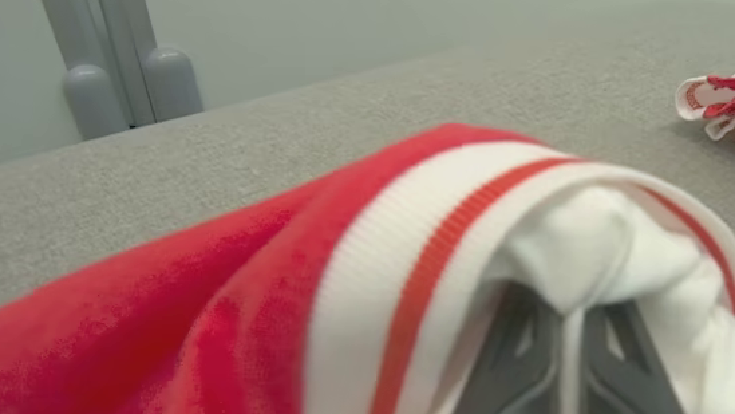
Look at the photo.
<question>Guess how far the surface at (732,52) is from the lens.</question>
<answer>Roughly 41.3 centimetres.</answer>
<question>please estimate depth for the surface at (544,30)</question>
<answer>Roughly 44.3 centimetres.</answer>
<question>How far off is the surface at (253,94) from whoever took this picture?</question>
<answer>Roughly 76.1 centimetres.</answer>
